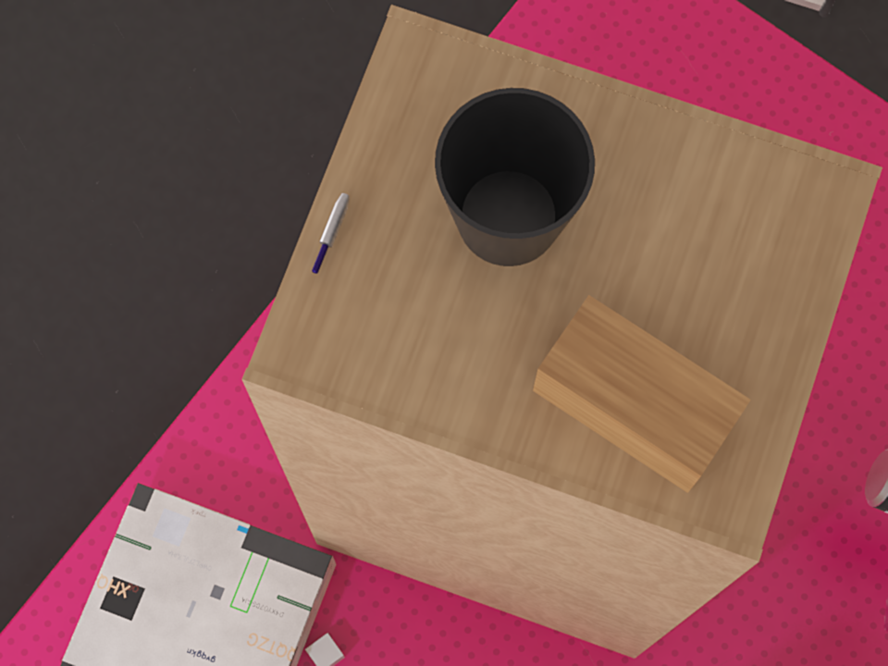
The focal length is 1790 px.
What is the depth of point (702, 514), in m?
0.990
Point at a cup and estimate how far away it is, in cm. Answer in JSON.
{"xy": [513, 172], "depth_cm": 103.7}
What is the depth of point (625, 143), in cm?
104.7
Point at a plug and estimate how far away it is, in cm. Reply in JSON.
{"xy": [331, 229], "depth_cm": 102.4}
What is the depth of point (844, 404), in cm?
166.7
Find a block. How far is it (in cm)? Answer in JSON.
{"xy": [639, 393], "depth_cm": 95.4}
